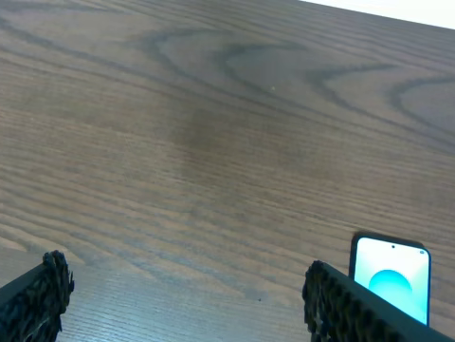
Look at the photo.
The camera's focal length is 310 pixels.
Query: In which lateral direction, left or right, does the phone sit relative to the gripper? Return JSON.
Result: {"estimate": "right"}
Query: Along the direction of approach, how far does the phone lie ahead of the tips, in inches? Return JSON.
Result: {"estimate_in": 6.3}
